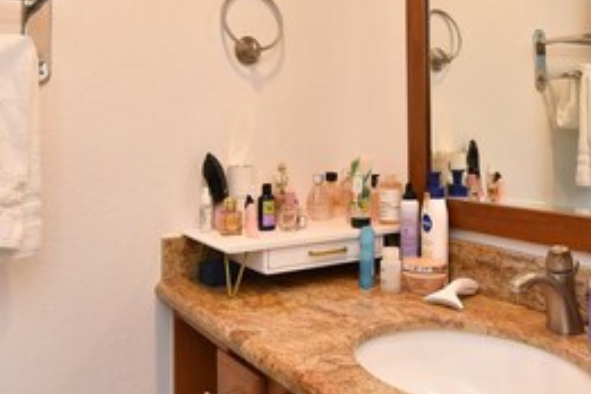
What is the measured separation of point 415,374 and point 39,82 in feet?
3.17

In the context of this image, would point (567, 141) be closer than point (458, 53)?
Yes

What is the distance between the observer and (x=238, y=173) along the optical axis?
1.53m

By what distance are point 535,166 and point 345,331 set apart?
0.53 meters

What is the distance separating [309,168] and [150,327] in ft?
1.82

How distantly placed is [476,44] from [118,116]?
0.85m

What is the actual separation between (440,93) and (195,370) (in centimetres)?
90

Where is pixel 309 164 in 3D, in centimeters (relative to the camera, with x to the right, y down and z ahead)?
(4, -10, 167)

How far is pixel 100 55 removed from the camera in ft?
4.63

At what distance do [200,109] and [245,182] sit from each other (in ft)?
0.70

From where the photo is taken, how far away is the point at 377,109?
5.43ft

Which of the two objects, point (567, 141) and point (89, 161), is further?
point (89, 161)

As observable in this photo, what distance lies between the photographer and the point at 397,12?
156 centimetres

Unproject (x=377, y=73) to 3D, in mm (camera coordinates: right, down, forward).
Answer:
(230, -347, 1647)

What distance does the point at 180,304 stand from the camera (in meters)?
1.38

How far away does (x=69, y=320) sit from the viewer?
1.46 m

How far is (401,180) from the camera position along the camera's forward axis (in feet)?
5.22

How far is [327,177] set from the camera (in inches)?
64.2

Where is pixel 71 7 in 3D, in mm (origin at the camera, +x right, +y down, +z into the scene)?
(-494, -429, 1371)

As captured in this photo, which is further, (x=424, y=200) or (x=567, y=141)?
(x=424, y=200)

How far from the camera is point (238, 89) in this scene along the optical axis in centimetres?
157
